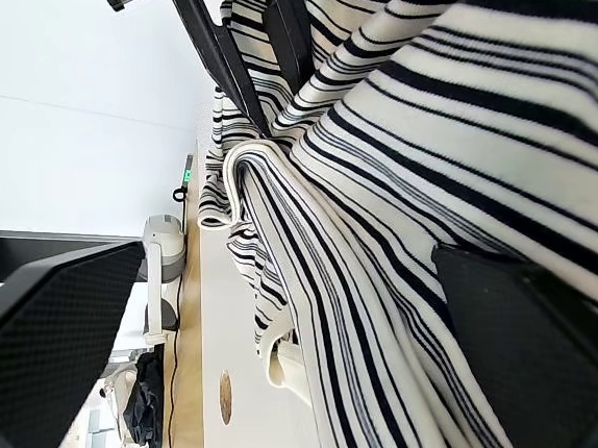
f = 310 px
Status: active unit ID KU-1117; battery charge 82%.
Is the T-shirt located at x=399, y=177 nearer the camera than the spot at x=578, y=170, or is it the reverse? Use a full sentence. Between the T-shirt located at x=399, y=177 and the spot at x=578, y=170, the lens is nearest to the spot at x=578, y=170.
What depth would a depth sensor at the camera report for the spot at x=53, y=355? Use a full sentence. From the viewpoint of this photo, the spot at x=53, y=355 is 2.3 inches away.
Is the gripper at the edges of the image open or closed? The gripper appears to be open.
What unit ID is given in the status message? The unit ID given is KU-1117.
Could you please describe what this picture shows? The picture shows a close, tilted view of black-and-white striped fabric lying on a light-coloured surface, with dark gripper parts at the edges and some equipment in the background.
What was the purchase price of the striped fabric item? The photo cannot show its price.
